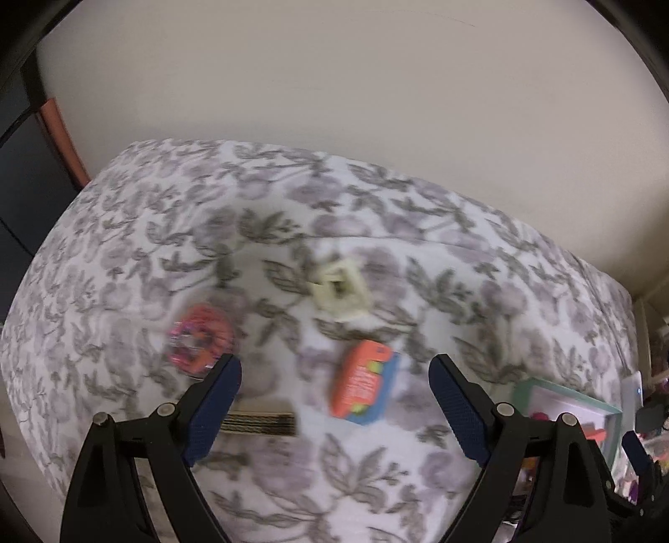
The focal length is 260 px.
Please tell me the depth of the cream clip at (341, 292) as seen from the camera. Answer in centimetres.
about 22.7 cm

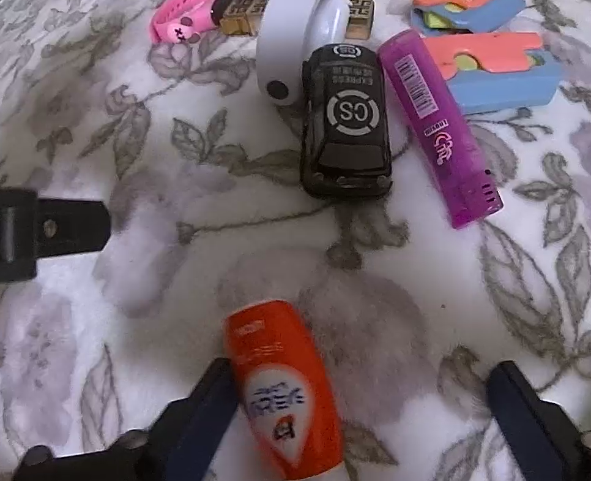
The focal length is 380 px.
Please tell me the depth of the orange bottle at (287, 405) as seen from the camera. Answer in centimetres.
about 9.5 cm

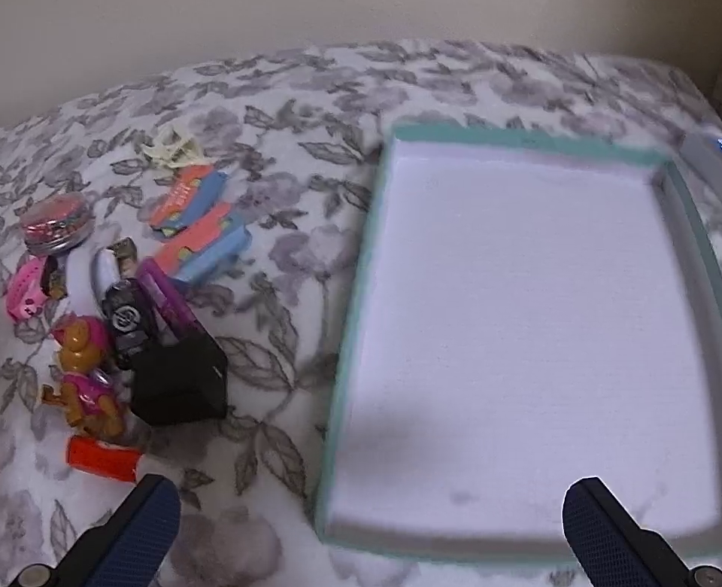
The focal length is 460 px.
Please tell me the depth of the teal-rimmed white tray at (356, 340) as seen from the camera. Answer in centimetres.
about 24.7 cm

